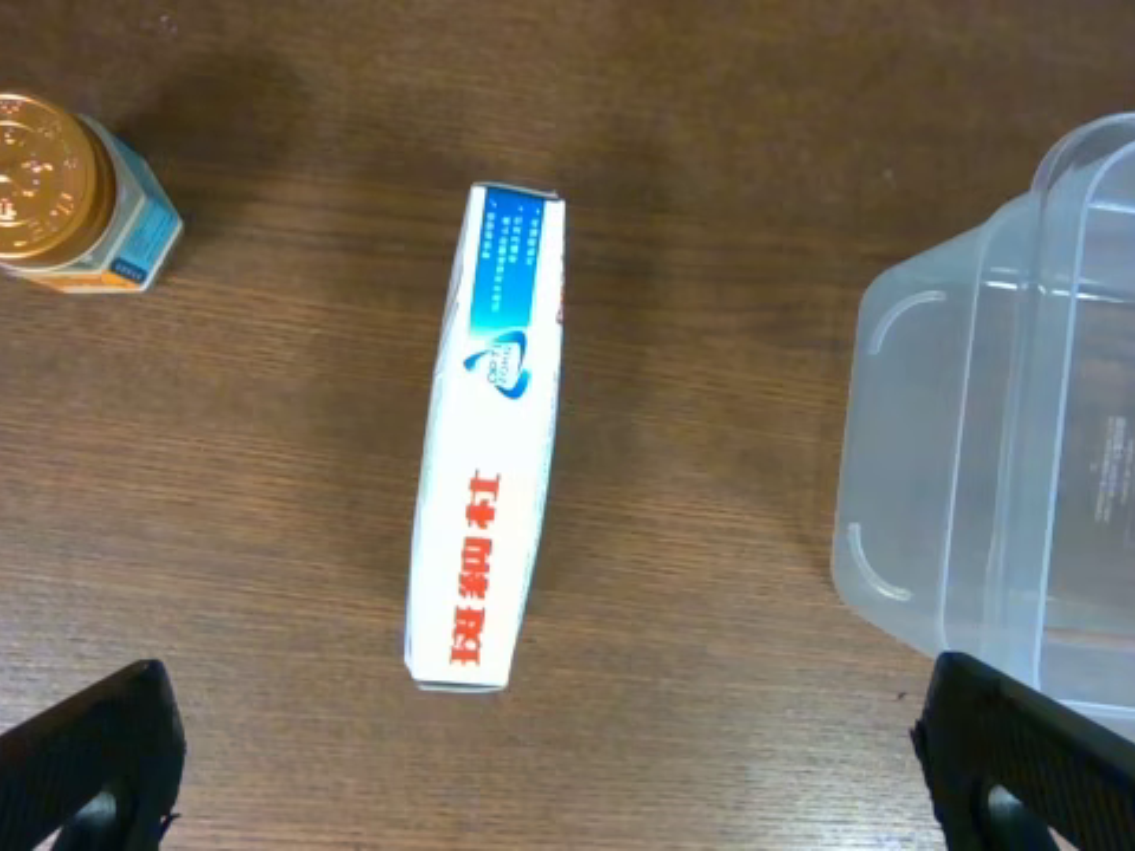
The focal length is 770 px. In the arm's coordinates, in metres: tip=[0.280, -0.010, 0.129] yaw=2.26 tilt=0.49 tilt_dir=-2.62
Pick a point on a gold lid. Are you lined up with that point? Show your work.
Gold lid: pixel (17, 173)
Where the gripper would land: (519, 576)
Error right in the image ≈ -0.115 m
Error up in the image ≈ 0.091 m
Image right, in the arm's axes = (cos(yaw), sin(yaw)) = (cos(2.26), sin(2.26)) = (-0.636, 0.772)
Image up, in the arm's axes = (-sin(yaw), cos(yaw)) = (-0.772, -0.636)
Move = error right * image right + error up * image up = -0.115 * (-0.636, 0.772) + 0.091 * (-0.772, -0.636) = (0.003, -0.147) m
Target = tip + move = (0.280, -0.010) + (0.003, -0.147) = (0.283, -0.157) m
Distance to move = sqrt(0.003^2 + (-0.147)^2) = 0.147 m
Lined up (within 0.02 m)? 0.147 >= 0.02, so no
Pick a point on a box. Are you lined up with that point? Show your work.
Box: pixel (490, 433)
Where the gripper would land: (519, 576)
Error right in the image ≈ -0.007 m
Error up in the image ≈ 0.034 m
Image right, in the arm's axes = (cos(yaw), sin(yaw)) = (cos(2.26), sin(2.26)) = (-0.636, 0.772)
Image up, in the arm's axes = (-sin(yaw), cos(yaw)) = (-0.772, -0.636)
Move = error right * image right + error up * image up = -0.007 * (-0.636, 0.772) + 0.034 * (-0.772, -0.636) = (-0.022, -0.027) m
Target = tip + move = (0.280, -0.010) + (-0.022, -0.027) = (0.258, -0.037) m
Distance to move = sqrt((-0.022)^2 + (-0.027)^2) = 0.035 m
Lined up (within 0.02 m)? 0.035 >= 0.02, so no
